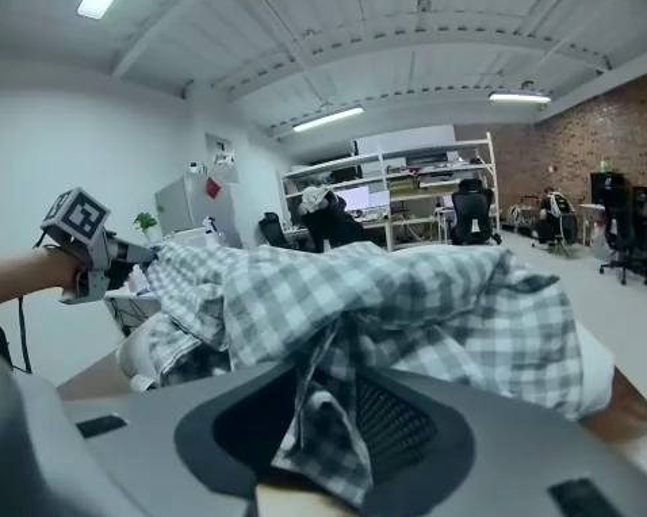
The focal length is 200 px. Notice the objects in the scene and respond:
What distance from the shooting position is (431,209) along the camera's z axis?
3527 millimetres

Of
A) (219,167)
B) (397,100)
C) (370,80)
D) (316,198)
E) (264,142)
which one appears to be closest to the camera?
(316,198)

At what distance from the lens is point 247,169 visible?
261.4cm

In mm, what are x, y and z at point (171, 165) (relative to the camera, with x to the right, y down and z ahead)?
(-1549, -957, 1699)

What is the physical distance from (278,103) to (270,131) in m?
0.91

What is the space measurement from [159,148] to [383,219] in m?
2.69

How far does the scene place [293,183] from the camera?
3.81m

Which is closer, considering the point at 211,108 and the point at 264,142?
the point at 211,108

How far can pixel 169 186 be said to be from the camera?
143.4 cm

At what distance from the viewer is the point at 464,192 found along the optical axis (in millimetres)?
2090

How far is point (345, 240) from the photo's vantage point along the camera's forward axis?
208.5 centimetres

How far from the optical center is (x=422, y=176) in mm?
3142

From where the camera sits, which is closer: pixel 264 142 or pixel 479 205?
pixel 479 205

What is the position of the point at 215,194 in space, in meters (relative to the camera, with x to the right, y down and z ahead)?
(-0.957, -0.578, 1.654)

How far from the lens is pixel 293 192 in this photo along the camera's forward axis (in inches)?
151.06

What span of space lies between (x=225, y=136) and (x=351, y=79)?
76.03 inches

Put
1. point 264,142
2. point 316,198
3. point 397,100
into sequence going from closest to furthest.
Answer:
point 316,198 → point 397,100 → point 264,142

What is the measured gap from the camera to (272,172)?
3.65 meters

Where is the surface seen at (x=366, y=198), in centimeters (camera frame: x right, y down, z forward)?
(65.6, -93.4, 303.4)

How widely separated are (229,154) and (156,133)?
2.977 ft

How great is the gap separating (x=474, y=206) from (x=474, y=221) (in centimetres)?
18.1

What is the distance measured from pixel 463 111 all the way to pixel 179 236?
15.415ft

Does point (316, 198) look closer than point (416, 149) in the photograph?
Yes
